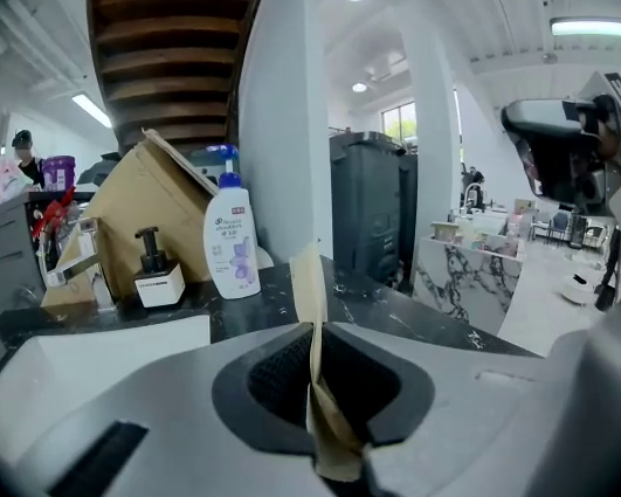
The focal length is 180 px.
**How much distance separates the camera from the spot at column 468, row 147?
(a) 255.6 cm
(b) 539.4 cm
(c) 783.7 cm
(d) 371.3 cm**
d

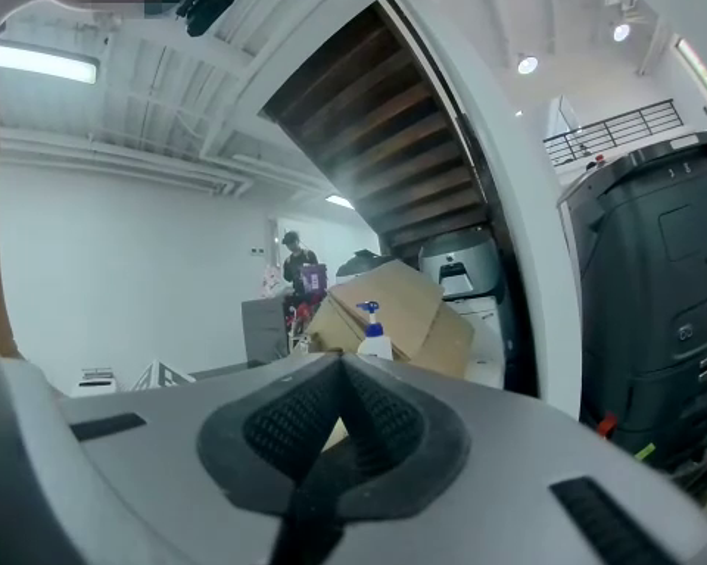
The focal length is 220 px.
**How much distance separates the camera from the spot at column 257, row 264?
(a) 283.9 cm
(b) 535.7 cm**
a

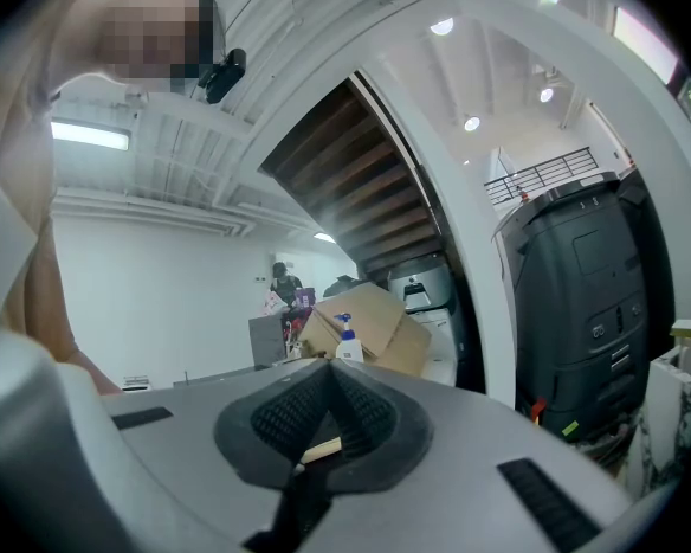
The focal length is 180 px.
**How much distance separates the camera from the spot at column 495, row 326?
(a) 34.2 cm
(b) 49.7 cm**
b

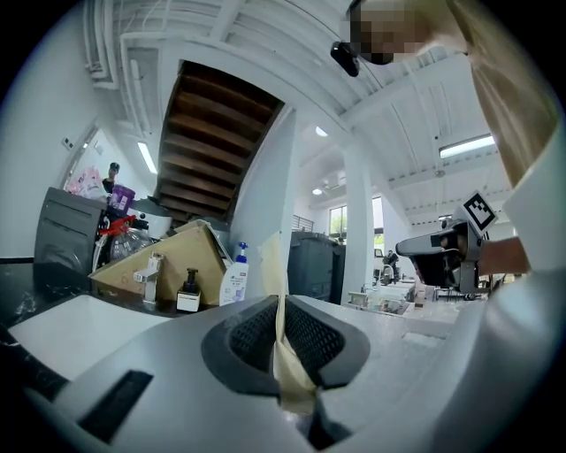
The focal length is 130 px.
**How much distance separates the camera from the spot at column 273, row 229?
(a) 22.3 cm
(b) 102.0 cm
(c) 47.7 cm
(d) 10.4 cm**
b

